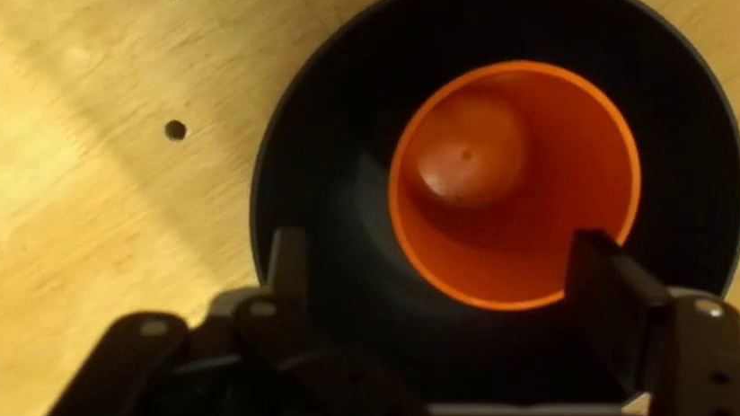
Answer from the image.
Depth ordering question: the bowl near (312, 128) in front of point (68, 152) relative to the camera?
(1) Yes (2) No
(1)
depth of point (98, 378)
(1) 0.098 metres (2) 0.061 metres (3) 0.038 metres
(1)
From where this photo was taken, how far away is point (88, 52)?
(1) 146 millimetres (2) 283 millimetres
(2)
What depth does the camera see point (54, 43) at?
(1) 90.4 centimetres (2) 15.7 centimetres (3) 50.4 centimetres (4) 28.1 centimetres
(4)
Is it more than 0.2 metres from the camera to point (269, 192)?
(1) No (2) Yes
(2)
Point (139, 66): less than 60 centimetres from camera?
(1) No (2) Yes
(2)
